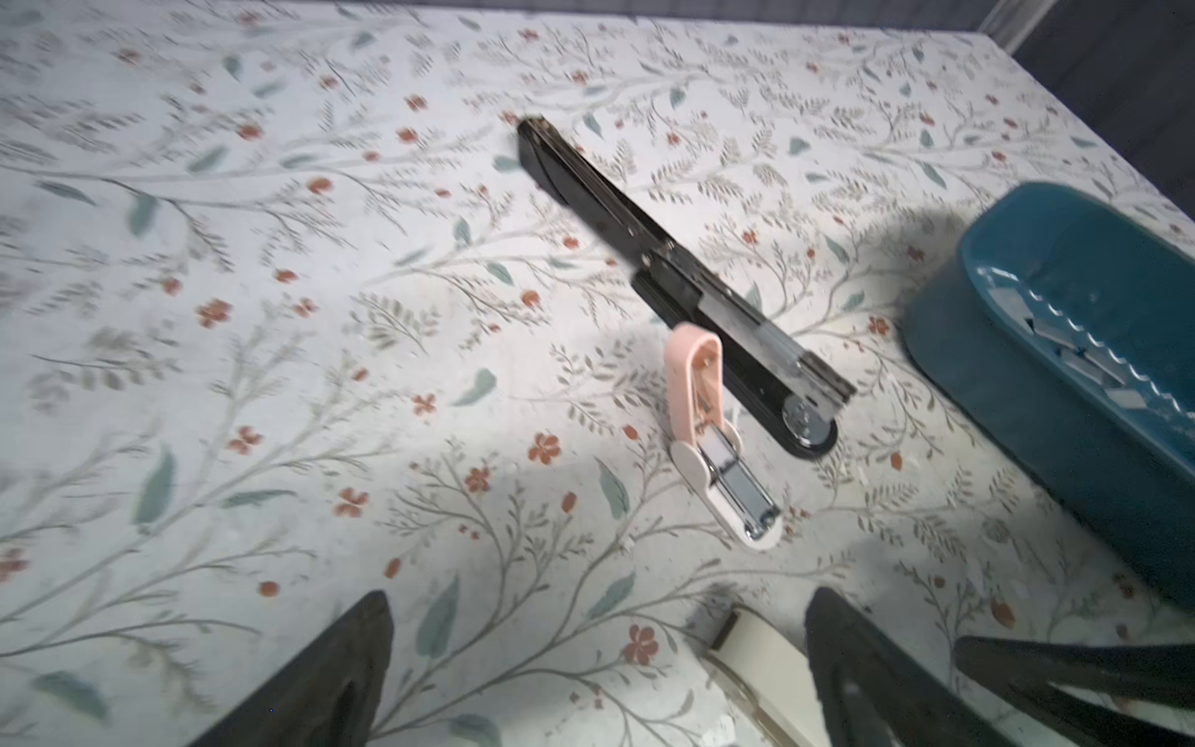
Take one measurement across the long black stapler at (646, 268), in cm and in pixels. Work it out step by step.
Real span ≈ 27.6 cm
Edges: (519, 158), (836, 432)
Span in pixels = sqrt((836 - 519)^2 + (432 - 158)^2) = 419 px
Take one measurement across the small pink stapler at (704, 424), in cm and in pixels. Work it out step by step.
Real span ≈ 10.6 cm
Edges: (672, 332), (748, 546)
Span in pixels = sqrt((748 - 672)^2 + (546 - 332)^2) = 227 px
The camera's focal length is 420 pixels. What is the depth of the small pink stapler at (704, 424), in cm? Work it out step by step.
Distance = focal length * real span / span in pixels = 420 * 10.6 / 227 = 19.6 cm
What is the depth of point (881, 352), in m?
0.283
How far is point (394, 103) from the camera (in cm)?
33.5
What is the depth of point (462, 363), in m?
0.239
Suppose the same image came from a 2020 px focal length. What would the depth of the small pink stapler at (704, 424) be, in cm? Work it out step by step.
Distance = focal length * real span / span in pixels = 2020 * 10.6 / 227 = 94.3 cm
